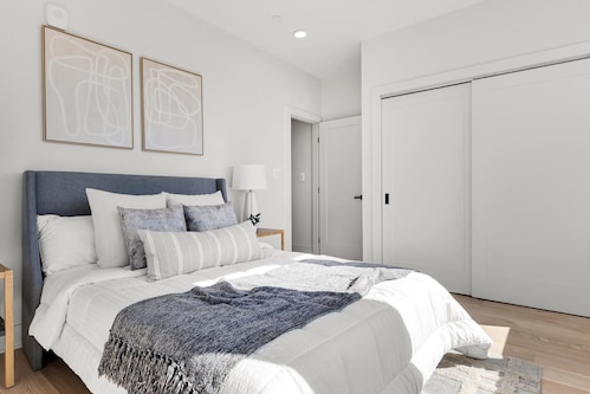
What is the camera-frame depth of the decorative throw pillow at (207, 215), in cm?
247.5
